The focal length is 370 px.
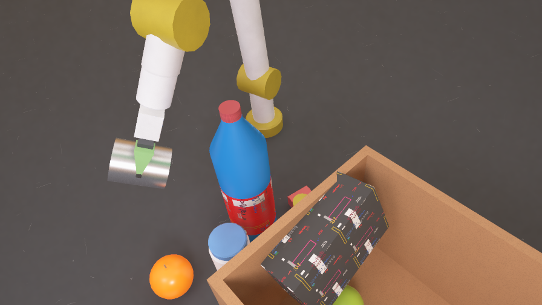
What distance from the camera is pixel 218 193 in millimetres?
791

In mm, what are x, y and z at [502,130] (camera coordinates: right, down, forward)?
(537, -51, 846)

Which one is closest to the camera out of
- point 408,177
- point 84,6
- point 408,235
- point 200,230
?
point 408,177

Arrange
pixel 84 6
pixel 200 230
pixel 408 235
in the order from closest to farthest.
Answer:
pixel 408 235 → pixel 200 230 → pixel 84 6

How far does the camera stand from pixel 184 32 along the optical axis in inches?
18.05

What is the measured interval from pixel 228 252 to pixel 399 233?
0.279 meters

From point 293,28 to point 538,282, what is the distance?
3.319 ft

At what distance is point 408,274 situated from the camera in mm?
636

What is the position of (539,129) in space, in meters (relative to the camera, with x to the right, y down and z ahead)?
(0.617, -0.052, 0.838)

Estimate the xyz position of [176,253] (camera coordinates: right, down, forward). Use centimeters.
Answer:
(-18.1, 19.5, 70.3)

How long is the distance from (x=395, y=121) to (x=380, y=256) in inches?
14.49

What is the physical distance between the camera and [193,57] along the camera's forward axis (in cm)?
116.2

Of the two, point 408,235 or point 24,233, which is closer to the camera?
point 408,235

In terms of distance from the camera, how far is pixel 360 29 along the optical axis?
3.907ft

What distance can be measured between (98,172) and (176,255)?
35.5 centimetres

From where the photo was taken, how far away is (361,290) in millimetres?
625

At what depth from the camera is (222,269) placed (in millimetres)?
440

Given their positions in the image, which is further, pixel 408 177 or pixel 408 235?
pixel 408 235

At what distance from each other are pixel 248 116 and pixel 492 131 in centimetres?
57.2

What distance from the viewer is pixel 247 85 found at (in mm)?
797

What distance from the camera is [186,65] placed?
1138mm

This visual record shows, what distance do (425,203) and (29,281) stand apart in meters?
0.716
